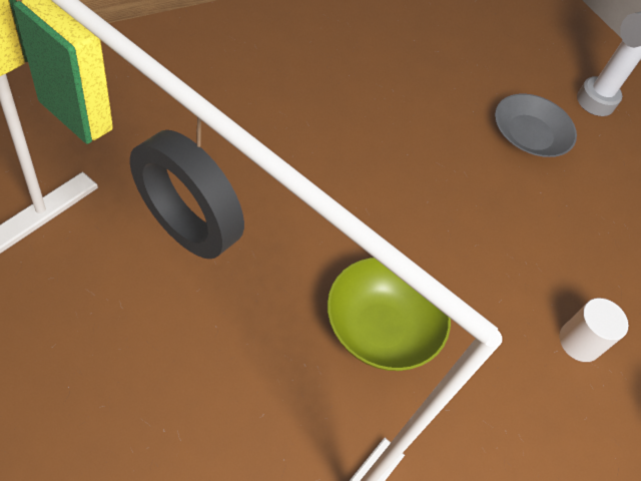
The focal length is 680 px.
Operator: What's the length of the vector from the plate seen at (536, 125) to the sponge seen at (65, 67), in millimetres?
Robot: 846 millimeters
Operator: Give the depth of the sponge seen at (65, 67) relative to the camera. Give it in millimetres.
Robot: 518 millimeters
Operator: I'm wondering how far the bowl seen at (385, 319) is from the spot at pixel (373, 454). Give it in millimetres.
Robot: 183 millimeters
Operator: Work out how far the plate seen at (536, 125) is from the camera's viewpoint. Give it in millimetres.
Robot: 1148 millimeters
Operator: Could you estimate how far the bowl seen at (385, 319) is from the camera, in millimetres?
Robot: 896 millimeters
